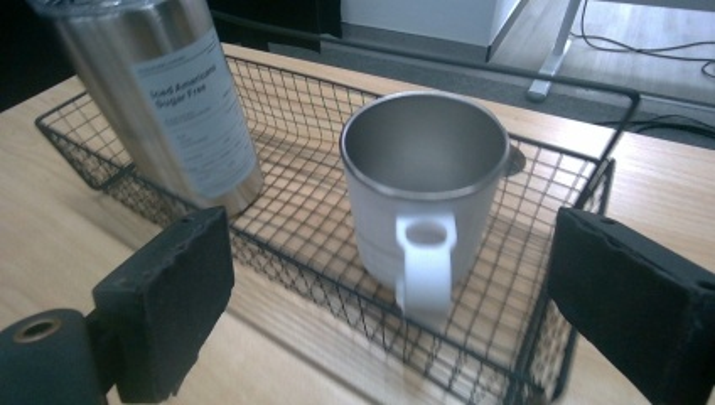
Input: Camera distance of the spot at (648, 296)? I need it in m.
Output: 0.066 m
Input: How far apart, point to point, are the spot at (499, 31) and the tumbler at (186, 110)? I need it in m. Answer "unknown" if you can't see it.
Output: 1.840 m
